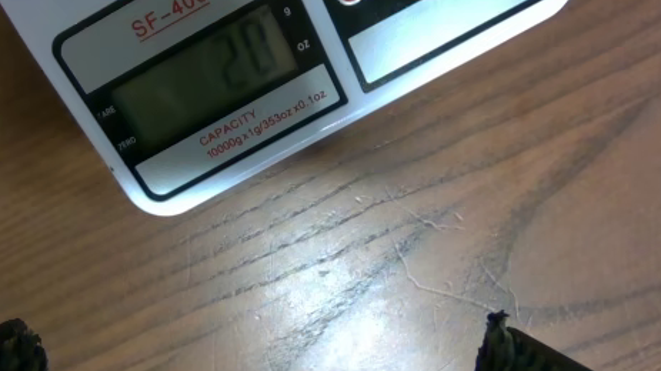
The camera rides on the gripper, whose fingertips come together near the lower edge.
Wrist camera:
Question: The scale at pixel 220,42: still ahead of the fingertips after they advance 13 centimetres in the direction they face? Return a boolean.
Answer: false

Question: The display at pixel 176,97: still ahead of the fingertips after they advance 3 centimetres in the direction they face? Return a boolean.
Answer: true

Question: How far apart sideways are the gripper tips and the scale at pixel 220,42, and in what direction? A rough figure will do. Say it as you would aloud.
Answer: one centimetre left

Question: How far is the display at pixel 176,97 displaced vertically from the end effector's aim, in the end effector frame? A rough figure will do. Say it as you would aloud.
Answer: four centimetres up

